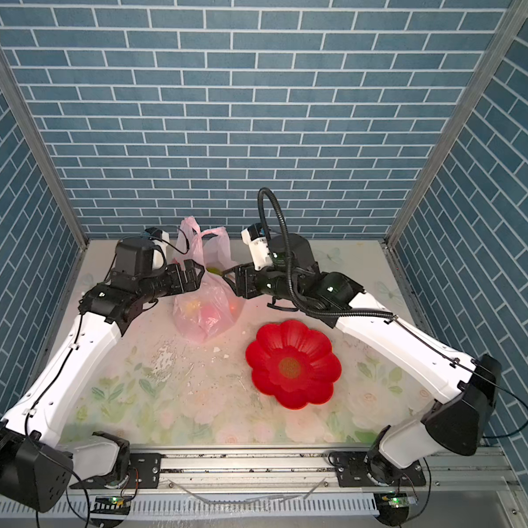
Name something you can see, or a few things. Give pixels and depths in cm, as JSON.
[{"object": "red flower-shaped plate", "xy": [295, 364], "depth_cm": 92.3}, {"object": "aluminium base rail", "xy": [256, 488], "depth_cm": 73.6}]
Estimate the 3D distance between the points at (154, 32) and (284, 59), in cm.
31.7
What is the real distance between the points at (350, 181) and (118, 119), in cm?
74.5
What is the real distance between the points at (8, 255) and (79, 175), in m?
0.35
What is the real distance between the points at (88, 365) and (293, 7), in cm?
83.9
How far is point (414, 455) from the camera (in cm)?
58.4
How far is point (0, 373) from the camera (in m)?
0.81
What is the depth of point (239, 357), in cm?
94.3
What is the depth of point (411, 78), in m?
0.84
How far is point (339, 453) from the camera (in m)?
0.77
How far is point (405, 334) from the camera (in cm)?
47.1
